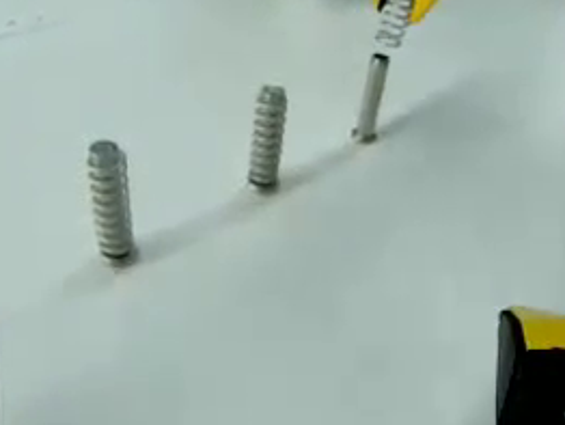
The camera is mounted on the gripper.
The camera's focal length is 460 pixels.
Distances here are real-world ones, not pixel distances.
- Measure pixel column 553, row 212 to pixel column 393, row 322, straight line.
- They're about 0.146 m apart.
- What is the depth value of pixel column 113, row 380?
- 0.151 m.
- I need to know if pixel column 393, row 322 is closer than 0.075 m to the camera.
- no
